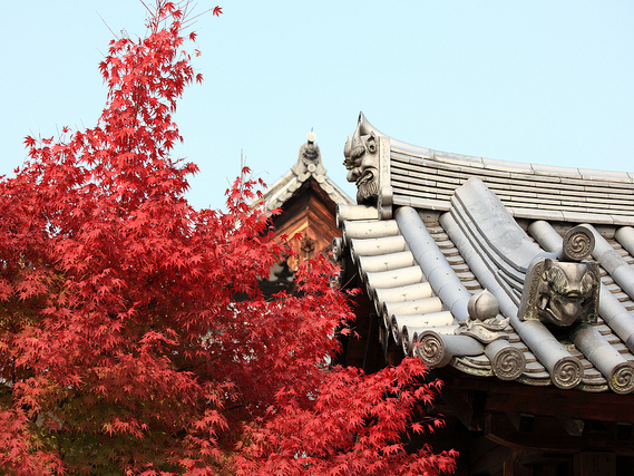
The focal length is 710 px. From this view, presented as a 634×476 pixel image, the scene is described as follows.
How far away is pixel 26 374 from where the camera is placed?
5179mm

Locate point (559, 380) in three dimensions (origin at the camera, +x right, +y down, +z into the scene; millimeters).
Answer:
(1661, 976, 4859)

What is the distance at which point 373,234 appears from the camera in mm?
6938

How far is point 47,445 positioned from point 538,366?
3533 mm

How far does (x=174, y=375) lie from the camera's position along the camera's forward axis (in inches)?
196

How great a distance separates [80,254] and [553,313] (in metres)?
3.47

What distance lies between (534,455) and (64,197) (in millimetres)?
4690

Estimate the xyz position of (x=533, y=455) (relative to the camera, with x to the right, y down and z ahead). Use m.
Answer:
(1.99, 2.00, 6.53)

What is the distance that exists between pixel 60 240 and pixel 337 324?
2.44 meters

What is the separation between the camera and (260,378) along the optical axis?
18.5 ft

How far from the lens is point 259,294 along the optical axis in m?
6.14

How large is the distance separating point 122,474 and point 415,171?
405cm

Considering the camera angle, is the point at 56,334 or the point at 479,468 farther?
the point at 479,468

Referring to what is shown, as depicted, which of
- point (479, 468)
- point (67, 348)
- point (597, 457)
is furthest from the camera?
point (479, 468)

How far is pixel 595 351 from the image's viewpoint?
16.9ft

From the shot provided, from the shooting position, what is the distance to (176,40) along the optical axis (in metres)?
6.20

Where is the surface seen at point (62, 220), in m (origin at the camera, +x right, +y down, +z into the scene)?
(-1.97, -0.14, 5.47)

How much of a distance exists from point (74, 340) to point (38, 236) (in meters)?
0.94

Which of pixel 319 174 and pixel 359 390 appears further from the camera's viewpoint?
pixel 319 174

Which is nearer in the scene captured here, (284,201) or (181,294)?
(181,294)

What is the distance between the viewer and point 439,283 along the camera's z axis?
6.18m

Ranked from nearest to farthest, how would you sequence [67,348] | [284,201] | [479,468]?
1. [67,348]
2. [479,468]
3. [284,201]

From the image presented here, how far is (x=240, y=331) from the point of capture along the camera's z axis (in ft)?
18.7
